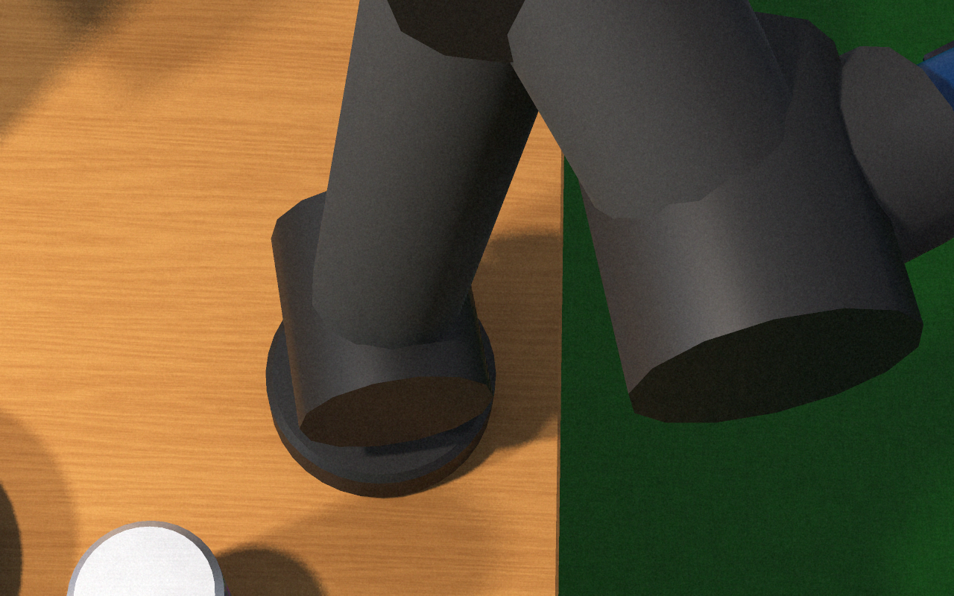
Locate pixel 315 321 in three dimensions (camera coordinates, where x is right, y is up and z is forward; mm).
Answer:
(-78, -11, 772)

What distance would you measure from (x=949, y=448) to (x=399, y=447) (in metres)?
1.115

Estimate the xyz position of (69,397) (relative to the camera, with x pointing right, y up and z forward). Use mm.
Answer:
(-231, -56, 905)

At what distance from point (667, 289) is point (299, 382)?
1.066 ft

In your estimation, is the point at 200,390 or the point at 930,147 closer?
the point at 930,147

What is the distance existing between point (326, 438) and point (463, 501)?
0.117 metres

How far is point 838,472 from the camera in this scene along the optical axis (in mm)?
1797

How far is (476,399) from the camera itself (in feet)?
2.610

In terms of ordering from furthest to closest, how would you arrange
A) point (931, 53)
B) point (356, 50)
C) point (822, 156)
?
point (931, 53) > point (356, 50) > point (822, 156)

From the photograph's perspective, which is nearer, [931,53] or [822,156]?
[822,156]

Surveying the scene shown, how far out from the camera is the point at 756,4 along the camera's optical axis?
2041 mm

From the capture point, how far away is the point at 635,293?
1.650 ft

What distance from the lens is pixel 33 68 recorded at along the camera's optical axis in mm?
988

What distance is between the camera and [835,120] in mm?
510

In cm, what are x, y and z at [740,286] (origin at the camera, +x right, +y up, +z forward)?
(7.9, 0.3, 48.0)

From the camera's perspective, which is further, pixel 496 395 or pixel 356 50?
pixel 496 395

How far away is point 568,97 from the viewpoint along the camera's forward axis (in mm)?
488

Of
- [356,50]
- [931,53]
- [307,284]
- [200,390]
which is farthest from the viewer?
[200,390]

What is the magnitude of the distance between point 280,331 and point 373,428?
11.1 cm

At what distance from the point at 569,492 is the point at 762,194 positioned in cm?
130.7

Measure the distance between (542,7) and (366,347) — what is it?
0.313 meters

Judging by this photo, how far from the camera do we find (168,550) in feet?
2.499

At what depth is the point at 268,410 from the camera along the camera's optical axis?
907mm
